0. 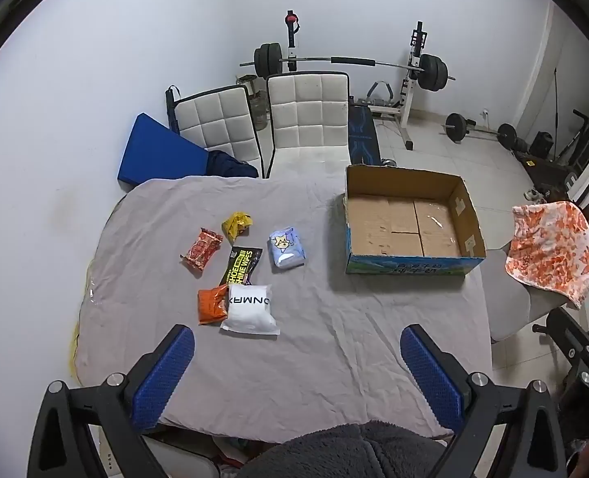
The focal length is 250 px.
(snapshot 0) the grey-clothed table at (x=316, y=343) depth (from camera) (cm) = 48.1
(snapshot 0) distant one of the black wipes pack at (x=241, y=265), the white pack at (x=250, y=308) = black wipes pack
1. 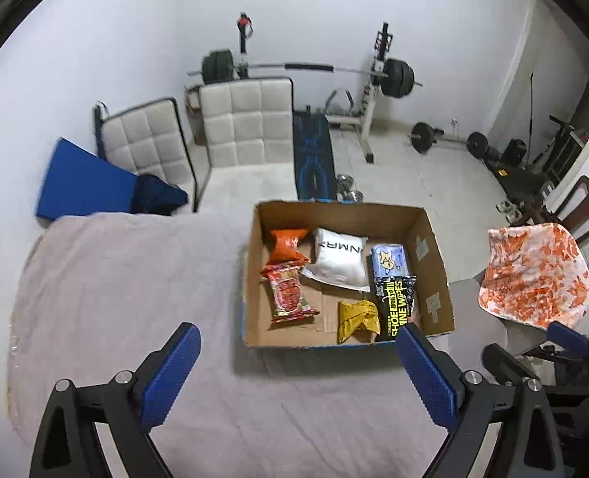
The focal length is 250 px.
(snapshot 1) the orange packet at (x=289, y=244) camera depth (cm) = 45.8
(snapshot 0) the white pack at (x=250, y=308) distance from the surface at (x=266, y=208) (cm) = 29.4
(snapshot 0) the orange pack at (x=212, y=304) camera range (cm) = 50.6
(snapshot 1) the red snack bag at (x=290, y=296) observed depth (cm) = 42.6
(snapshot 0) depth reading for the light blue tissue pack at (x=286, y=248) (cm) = 58.0
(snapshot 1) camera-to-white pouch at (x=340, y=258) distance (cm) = 44.0
